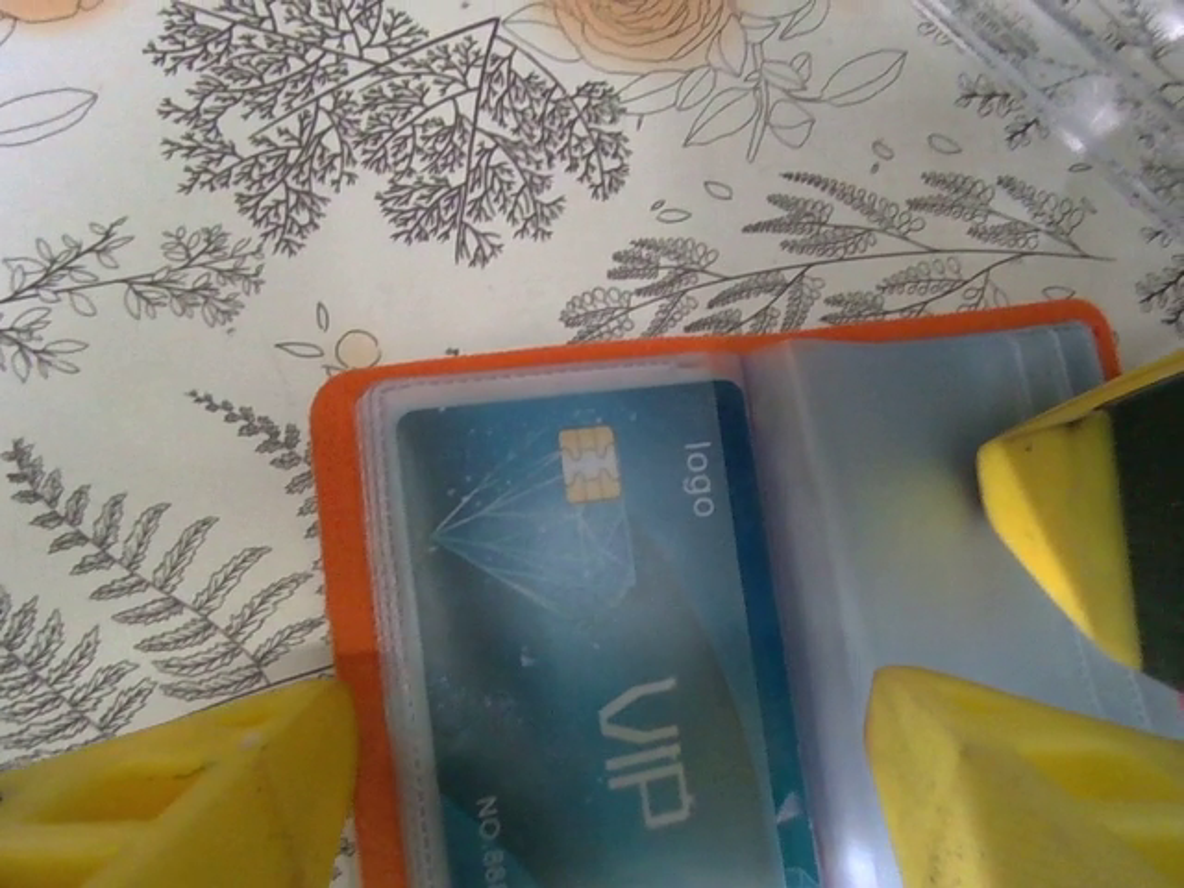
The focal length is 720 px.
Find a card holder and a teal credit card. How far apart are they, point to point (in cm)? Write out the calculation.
Card holder: pixel (655, 707), depth ≈ 11.1 cm
Teal credit card: pixel (615, 740), depth ≈ 11.0 cm
Offset in the image plane ≈ 0.8 cm
Depth offset = 11.1 − 11.0 = 0.1 cm
Distance = √(offset in the image plane² + depth offset²) = √(0.8² + 0.1²) = 0.8 cm
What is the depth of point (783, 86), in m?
0.139
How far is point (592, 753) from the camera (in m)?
0.109
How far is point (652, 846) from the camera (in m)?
0.108
